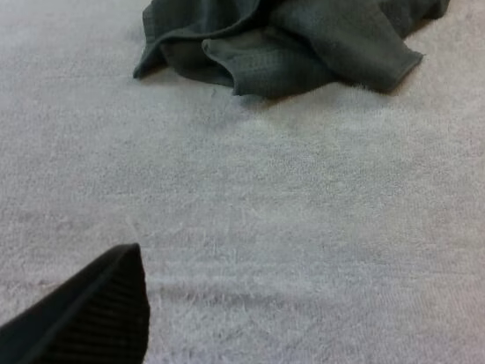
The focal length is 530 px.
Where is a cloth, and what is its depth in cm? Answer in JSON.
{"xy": [273, 20], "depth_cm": 51.2}
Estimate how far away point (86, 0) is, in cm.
68.0
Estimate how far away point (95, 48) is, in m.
0.60
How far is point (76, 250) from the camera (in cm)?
40.6
